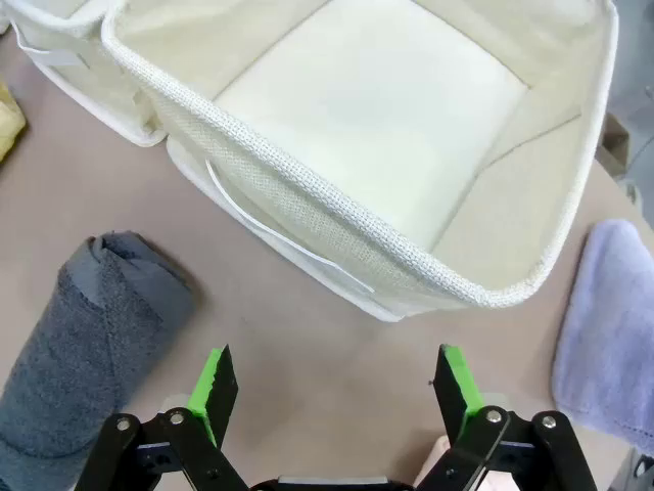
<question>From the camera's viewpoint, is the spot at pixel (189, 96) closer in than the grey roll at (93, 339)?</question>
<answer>yes</answer>
